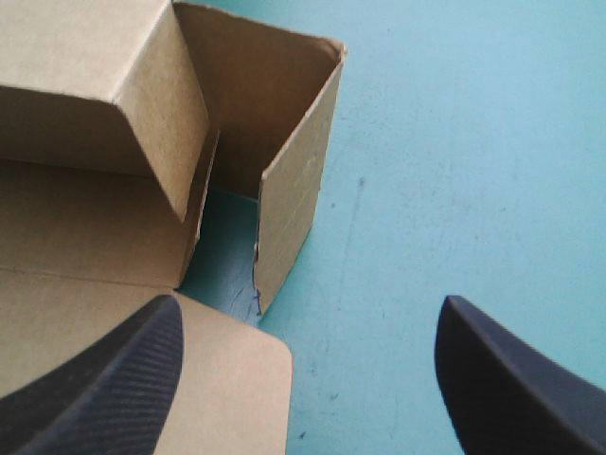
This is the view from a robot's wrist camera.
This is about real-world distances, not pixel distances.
What distance is there between the spot at (87, 213) and the spot at (325, 433)? Tell me briefly. Around 0.254 meters.
What's the extra depth of the spot at (543, 251) beyond the spot at (237, 132)? Answer in a sentence. I'd say 0.081 meters.
What's the distance from my viewpoint to the spot at (325, 433)? Answer in a sentence. The camera is 0.328 meters from the spot at (325, 433).
